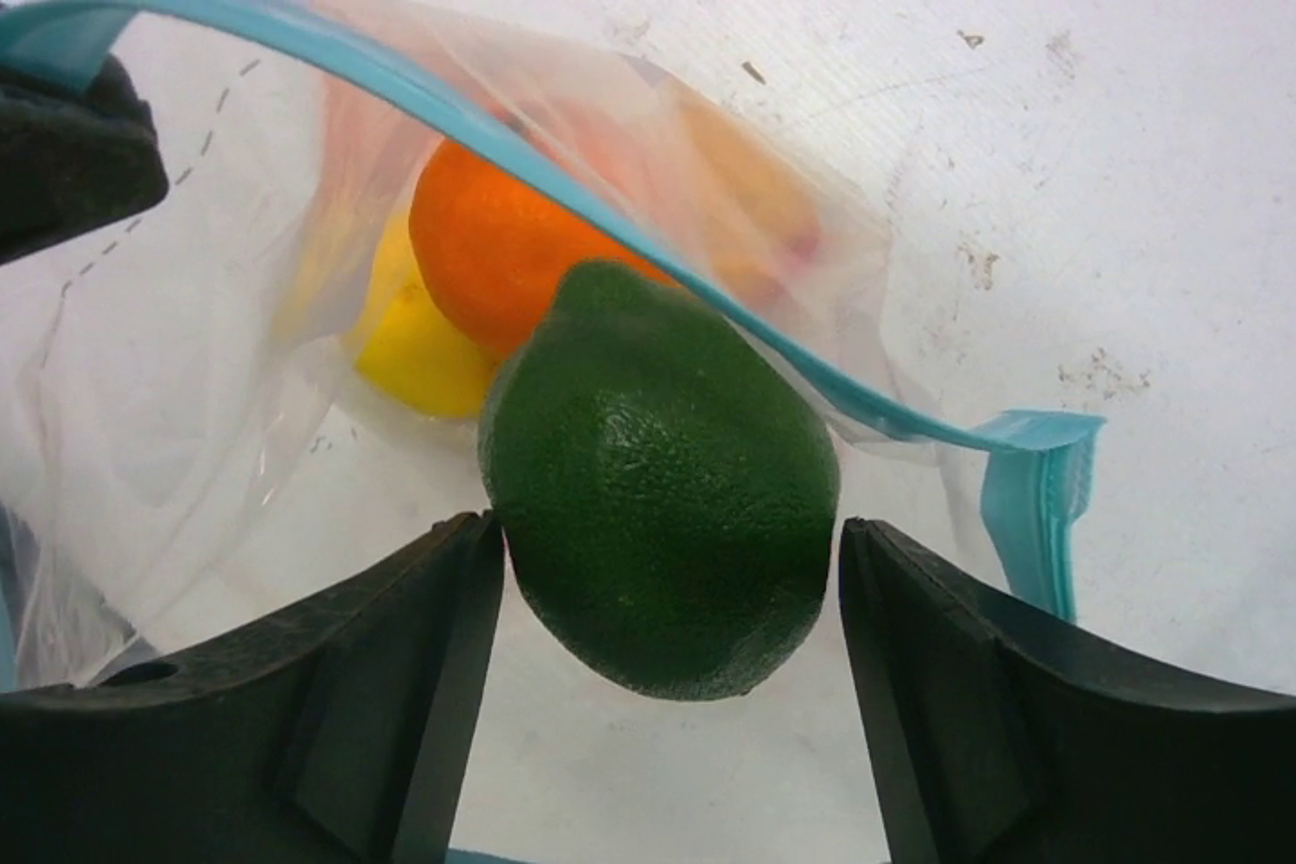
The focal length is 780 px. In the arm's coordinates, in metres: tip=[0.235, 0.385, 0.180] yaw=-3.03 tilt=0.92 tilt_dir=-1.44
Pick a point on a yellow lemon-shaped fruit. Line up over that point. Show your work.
Yellow lemon-shaped fruit: at (422, 364)
Going straight down, the gripper lands at: (667, 526)
Error right in the picture ≈ -0.088 m
Error up in the picture ≈ 0.045 m
Picture right, in the arm's axes = (cos(yaw), sin(yaw)) = (cos(-3.03), sin(-3.03)) = (-0.994, -0.111)
Picture up, in the arm's axes = (-sin(yaw), cos(yaw)) = (0.111, -0.994)
Move = error right × picture right + error up × picture up = -0.088 × (-0.994, -0.111) + 0.045 × (0.111, -0.994) = (0.092, -0.035) m
Goal = tip + move = (0.235, 0.385) + (0.092, -0.035) = (0.327, 0.350) m
Length of the move = √(0.092² + (-0.035)²) = 0.098 m
Lined up before the move (within 0.02 m)? 0.098 ≥ 0.02, so no
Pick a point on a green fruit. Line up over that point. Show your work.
Green fruit: at (654, 449)
Going straight down, the gripper lands at: (667, 526)
Error right in the picture ≈ -0.001 m
Error up in the picture ≈ 0.014 m
Picture right, in the arm's axes = (cos(yaw), sin(yaw)) = (cos(-3.03), sin(-3.03)) = (-0.994, -0.111)
Picture up, in the arm's axes = (-sin(yaw), cos(yaw)) = (0.111, -0.994)
Move = error right × picture right + error up × picture up = -0.001 × (-0.994, -0.111) + 0.014 × (0.111, -0.994) = (0.003, -0.014) m
Goal = tip + move = (0.235, 0.385) + (0.003, -0.014) = (0.238, 0.371) m
Length of the move = √(0.003² + (-0.014)²) = 0.014 m
Lined up before the move (within 0.02 m)? 0.014 < 0.02, so yes
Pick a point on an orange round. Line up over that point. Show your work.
Orange round: at (501, 242)
Going straight down, the gripper lands at: (667, 526)
Error right in the picture ≈ -0.044 m
Error up in the picture ≈ 0.067 m
Picture right, in the arm's axes = (cos(yaw), sin(yaw)) = (cos(-3.03), sin(-3.03)) = (-0.994, -0.111)
Picture up, in the arm's axes = (-sin(yaw), cos(yaw)) = (0.111, -0.994)
Move = error right × picture right + error up × picture up = -0.044 × (-0.994, -0.111) + 0.067 × (0.111, -0.994) = (0.051, -0.062) m
Goal = tip + move = (0.235, 0.385) + (0.051, -0.062) = (0.286, 0.323) m
Length of the move = √(0.051² + (-0.062)²) = 0.080 m
Lined up before the move (within 0.02 m)? 0.080 ≥ 0.02, so no
